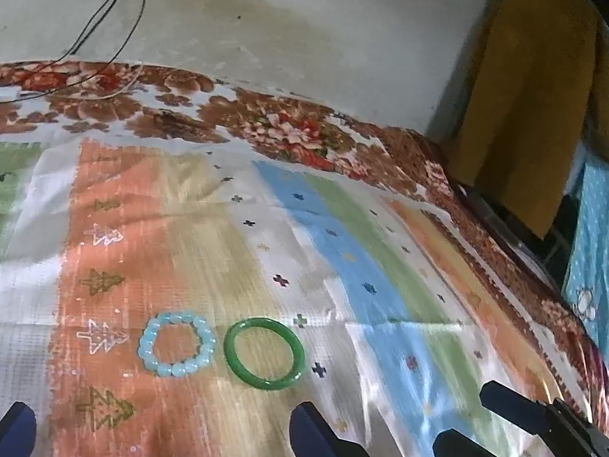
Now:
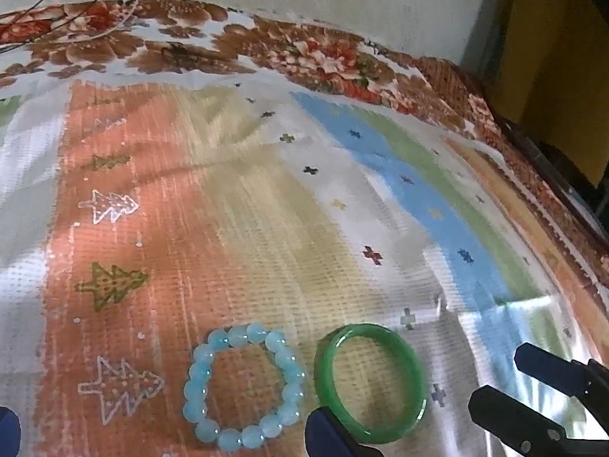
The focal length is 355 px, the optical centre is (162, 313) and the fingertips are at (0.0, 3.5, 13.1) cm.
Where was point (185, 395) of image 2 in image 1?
[140, 344]
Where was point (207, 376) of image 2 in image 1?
[154, 336]
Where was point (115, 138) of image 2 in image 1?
[111, 189]
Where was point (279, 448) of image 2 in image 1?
[195, 379]
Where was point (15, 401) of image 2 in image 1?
[36, 338]
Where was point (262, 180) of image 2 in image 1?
[210, 228]
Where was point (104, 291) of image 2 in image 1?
[96, 285]
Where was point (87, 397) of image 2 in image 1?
[81, 339]
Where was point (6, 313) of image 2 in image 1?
[33, 290]
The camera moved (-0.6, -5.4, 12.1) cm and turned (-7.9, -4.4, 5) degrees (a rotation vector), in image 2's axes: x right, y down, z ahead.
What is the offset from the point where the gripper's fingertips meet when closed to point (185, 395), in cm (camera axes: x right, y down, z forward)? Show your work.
Match in image 1: (140, 344)
Lens distortion: small
Corrected for the turn = (140, 344) rotated by (7.9, 4.4, -5) degrees = (168, 296)
Disparity in y = 296 - 395 = -99 px
Pixels from centre = 296 - 313 = -17 px
Depth = (focal length * move down - pixels from centre * move ahead) / disparity = (355 * (-5.4) - (-17) * 12.1) / (-99) = (-1917 - (-205.7)) / (-99) = -1711.3 / (-99) = 17.3 cm
Right of the camera = (x - centre x) * depth / focal length = (185 - 162) * 17.3 / 355 = 1.1 cm
Down from the camera = (y - centre y) * depth / focal length = (395 - 313) * 17.3 / 355 = 4.0 cm
From the fingertips = (right, down, depth) - fingertips = (1.1, 4.0, 17.3) - (0.0, 3.5, 13.1) = (1.1, 0.5, 4.2) cm
If I closed now, would that point be between the fingertips? no
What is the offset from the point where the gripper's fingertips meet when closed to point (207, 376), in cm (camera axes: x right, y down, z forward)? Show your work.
Match in image 1: (154, 336)
Lens distortion: small
Corrected for the turn = (154, 336) rotated by (7.9, 4.4, -5) degrees = (181, 286)
Disparity in y = 286 - 376 = -90 px
Pixels from centre = 286 - 313 = -27 px
Depth = (focal length * move down - pixels from centre * move ahead) / disparity = (355 * (-5.4) - (-27) * 12.1) / (-90) = (-1917 - (-326.7)) / (-90) = -1590.3 / (-90) = 17.7 cm
Right of the camera = (x - centre x) * depth / focal length = (207 - 162) * 17.7 / 355 = 2.2 cm
Down from the camera = (y - centre y) * depth / focal length = (376 - 313) * 17.7 / 355 = 3.1 cm
From the fingertips = (right, down, depth) - fingertips = (2.2, 3.1, 17.7) - (0.0, 3.5, 13.1) = (2.2, -0.4, 4.6) cm
If I closed now, would that point be between the fingertips? no
